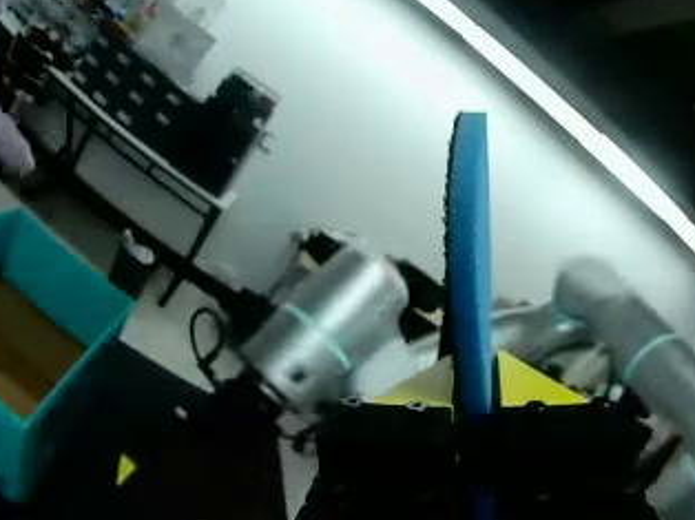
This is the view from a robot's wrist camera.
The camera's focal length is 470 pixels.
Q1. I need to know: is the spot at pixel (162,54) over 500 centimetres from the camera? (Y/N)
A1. N.

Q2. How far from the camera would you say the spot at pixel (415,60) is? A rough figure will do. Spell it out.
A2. Three hundred centimetres.

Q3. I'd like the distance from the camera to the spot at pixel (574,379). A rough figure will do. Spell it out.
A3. Three hundred sixty-nine centimetres.

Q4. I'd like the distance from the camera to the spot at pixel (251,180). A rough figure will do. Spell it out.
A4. Three hundred four centimetres.

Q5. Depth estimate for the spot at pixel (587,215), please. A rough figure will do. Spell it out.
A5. Three hundred forty-five centimetres.

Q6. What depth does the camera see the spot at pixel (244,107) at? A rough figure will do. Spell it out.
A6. Two hundred fifty-six centimetres.

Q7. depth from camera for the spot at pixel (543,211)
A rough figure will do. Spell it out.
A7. Three hundred thirty-seven centimetres.

